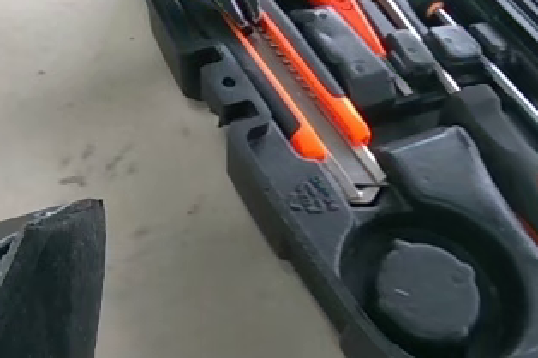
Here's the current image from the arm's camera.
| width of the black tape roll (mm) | 32 |
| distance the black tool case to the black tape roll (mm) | 46 |
